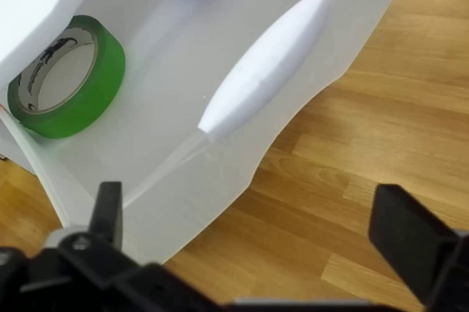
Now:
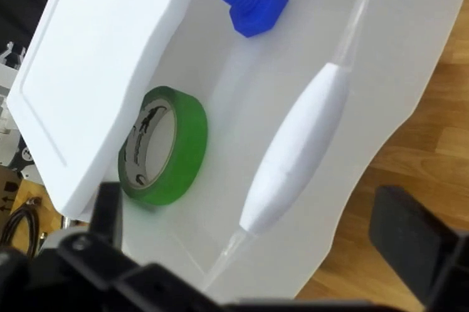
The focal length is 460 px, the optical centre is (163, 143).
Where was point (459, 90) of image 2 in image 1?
[319, 106]
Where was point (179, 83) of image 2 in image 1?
[102, 19]
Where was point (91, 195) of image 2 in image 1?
out of view
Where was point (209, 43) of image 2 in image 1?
out of view
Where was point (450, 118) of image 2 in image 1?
[310, 127]
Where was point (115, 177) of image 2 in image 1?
[5, 98]
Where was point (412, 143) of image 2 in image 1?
[276, 143]
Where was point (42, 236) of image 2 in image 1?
out of view
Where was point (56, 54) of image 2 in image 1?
out of view
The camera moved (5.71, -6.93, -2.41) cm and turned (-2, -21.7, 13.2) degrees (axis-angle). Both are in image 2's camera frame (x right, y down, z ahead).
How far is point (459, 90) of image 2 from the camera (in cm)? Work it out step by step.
In image 1: (319, 106)
Lens distortion: small
With the camera's turn undone = (319, 106) rotated by (2, 21.7, -13.2) degrees = (535, 12)
Shift in y = 12 - 90 = -78 px
Pixels from centre = 12 - 143 = -131 px
Depth = (focal length × move down - pixels from centre × move ahead) / shift = (460 × (-6.93) - (-131) × (-2.41)) / (-78) = (-3187.8 - 315.71) / (-78) = -3503.51 / (-78) = 44.9 cm
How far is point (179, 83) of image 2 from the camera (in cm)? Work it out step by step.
In image 1: (102, 19)
Lens distortion: small
With the camera's turn undone = (102, 19) rotated by (2, 21.7, -13.2) degrees = (248, -3)
Shift in y = -3 - 83 = -86 px
Pixels from centre = -3 - 143 = -146 px
Depth = (focal length × move down - pixels from centre × move ahead) / shift = (460 × (-6.93) - (-146) × (-2.41)) / (-86) = (-3187.8 - 351.86) / (-86) = -3539.66 / (-86) = 41.2 cm
